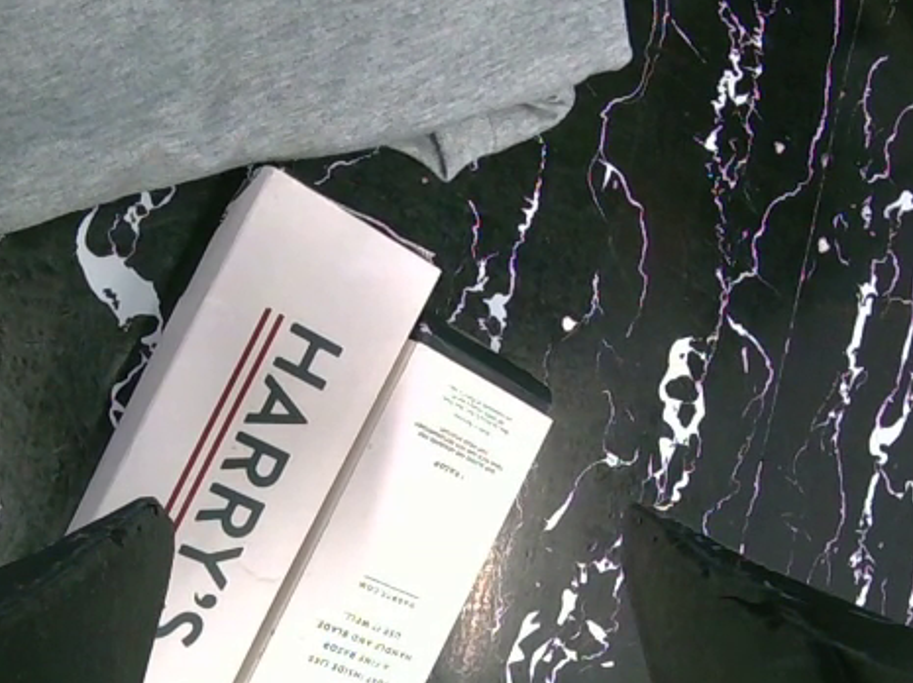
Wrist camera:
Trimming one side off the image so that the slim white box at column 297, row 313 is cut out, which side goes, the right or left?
Left.
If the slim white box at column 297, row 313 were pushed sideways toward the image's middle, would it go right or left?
Right.
